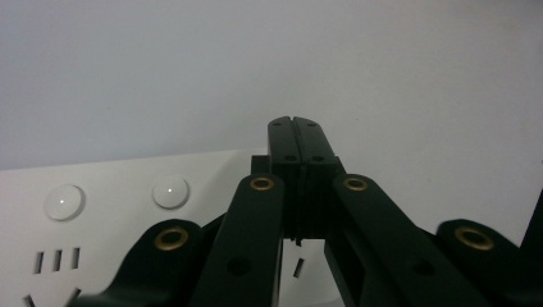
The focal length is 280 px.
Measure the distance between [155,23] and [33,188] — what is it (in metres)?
0.133

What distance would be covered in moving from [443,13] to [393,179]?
15.5 centimetres

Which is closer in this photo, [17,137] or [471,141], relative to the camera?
[17,137]

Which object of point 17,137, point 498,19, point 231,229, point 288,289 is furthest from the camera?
point 498,19

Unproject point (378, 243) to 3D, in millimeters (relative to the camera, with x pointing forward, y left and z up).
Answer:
(57, -22, -18)

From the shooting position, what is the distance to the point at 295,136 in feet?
0.326

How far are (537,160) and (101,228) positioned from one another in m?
0.248

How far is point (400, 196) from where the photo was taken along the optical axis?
160 millimetres

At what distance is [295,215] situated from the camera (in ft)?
0.279

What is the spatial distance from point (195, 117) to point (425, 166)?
0.143m

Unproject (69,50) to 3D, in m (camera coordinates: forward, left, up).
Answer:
(0.181, 0.133, 0.068)

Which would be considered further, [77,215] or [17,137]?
[17,137]

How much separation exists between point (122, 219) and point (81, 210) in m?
0.018

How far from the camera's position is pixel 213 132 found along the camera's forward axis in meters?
0.166

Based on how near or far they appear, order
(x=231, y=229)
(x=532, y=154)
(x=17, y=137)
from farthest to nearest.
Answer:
(x=532, y=154)
(x=17, y=137)
(x=231, y=229)

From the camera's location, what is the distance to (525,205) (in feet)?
0.535

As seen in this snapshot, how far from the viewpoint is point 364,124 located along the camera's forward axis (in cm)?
17.6

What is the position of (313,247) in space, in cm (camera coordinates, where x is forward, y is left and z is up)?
(11.7, -1.7, -3.9)

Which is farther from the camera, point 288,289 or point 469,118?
point 469,118

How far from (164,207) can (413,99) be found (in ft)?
0.549

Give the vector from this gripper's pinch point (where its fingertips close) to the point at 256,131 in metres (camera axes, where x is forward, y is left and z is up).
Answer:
(0.061, 0.014, 0.009)

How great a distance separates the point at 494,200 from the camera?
0.533ft

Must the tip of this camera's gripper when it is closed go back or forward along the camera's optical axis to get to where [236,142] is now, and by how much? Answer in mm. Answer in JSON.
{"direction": "forward", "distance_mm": 57}

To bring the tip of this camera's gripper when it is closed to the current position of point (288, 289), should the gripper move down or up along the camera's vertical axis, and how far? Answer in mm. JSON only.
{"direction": "down", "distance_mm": 59}

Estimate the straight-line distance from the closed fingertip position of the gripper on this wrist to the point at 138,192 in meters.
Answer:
0.068

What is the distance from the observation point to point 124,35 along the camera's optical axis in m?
0.189

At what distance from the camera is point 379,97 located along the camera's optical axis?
185 mm
